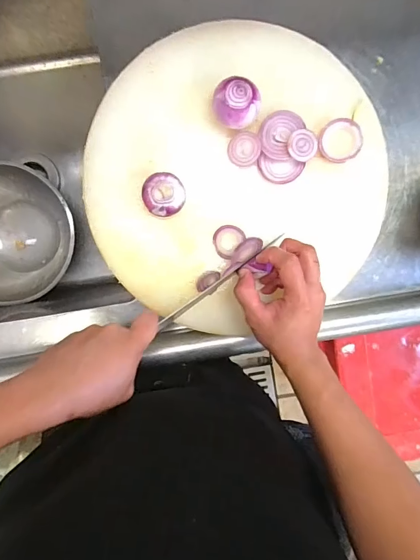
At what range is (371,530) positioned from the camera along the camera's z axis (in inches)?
13.22

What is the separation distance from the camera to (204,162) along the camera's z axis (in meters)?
0.46

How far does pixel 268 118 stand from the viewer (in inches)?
17.55

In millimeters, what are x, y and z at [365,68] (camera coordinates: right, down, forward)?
(214, -291, 521)

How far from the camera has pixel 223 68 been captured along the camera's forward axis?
440 millimetres

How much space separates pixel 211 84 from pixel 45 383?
36.8 cm

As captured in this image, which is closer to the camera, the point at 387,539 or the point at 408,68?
the point at 387,539

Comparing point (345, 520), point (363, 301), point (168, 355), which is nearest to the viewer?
point (345, 520)

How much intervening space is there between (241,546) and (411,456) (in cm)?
58.1

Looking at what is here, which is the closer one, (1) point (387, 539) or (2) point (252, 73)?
(1) point (387, 539)

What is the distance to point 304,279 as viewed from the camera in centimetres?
40.6

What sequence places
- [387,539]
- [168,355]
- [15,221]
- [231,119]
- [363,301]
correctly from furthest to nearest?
[15,221]
[363,301]
[168,355]
[231,119]
[387,539]

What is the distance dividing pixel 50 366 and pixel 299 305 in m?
0.25

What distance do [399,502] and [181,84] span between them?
0.48m

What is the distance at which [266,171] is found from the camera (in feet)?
1.51

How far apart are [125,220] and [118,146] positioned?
8.5 cm

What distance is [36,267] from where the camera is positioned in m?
0.85

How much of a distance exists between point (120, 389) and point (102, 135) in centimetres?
28.1

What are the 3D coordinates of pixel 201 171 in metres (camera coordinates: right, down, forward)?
(-0.011, -0.133, 0.461)

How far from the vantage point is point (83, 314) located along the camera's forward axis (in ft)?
1.76

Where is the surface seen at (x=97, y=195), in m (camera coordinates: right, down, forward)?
(-0.130, -0.098, 0.437)

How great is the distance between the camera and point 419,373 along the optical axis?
83.5cm

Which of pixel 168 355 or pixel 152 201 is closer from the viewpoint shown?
pixel 152 201
